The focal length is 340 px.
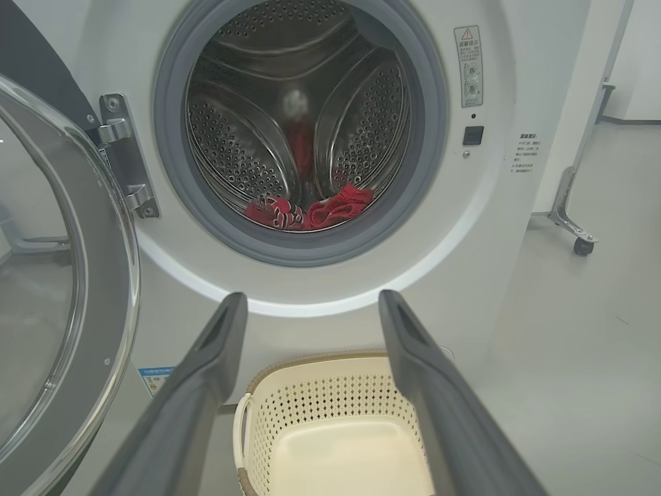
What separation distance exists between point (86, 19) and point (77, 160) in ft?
0.53

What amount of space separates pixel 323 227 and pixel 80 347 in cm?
30.0

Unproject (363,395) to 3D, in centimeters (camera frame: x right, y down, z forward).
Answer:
(5.3, 23.7, 53.6)

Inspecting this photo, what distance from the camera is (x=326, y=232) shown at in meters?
0.45

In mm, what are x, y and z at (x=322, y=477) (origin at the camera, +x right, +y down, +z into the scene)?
(-11, 336, 472)

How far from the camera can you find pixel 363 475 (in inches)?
19.34

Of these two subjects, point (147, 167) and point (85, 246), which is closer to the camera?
point (85, 246)

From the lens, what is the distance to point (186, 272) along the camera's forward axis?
43.1 cm

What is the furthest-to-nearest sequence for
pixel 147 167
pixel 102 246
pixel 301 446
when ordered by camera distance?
pixel 301 446 → pixel 147 167 → pixel 102 246

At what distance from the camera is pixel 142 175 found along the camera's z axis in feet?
1.20

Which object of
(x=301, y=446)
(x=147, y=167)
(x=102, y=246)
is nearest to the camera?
(x=102, y=246)

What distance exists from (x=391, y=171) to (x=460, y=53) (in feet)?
0.45

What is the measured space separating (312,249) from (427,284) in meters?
0.17

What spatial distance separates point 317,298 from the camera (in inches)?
19.17

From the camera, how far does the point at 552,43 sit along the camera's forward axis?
32.9 centimetres

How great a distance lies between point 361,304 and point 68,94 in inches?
15.91

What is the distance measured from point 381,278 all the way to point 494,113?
24.0cm

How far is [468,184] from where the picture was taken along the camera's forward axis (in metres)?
0.41

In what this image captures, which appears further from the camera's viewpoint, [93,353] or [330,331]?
[330,331]

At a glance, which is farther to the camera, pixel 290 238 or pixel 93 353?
pixel 290 238

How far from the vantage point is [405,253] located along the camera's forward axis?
0.46 meters

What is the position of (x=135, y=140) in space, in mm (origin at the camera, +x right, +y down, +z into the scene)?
(-206, -114, 344)

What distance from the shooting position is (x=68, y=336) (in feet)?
0.89
